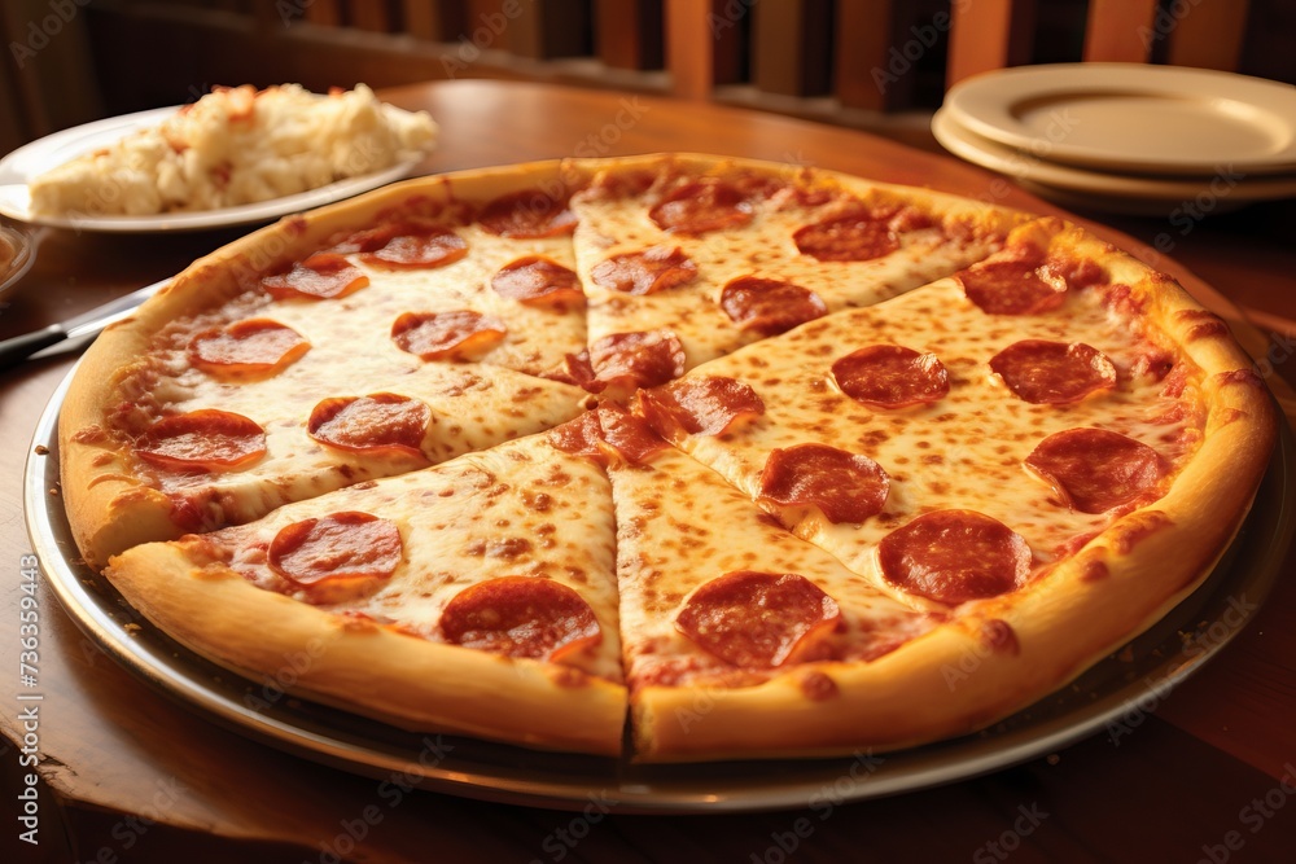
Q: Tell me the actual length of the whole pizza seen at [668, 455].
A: 37.4cm end to end.
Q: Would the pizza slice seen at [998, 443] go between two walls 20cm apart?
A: yes
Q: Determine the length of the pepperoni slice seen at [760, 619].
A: Maybe 4.4cm.
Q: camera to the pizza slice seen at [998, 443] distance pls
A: About 55.6cm from the camera.
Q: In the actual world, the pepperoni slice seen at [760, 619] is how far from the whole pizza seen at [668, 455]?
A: Straight line: 10.2cm.
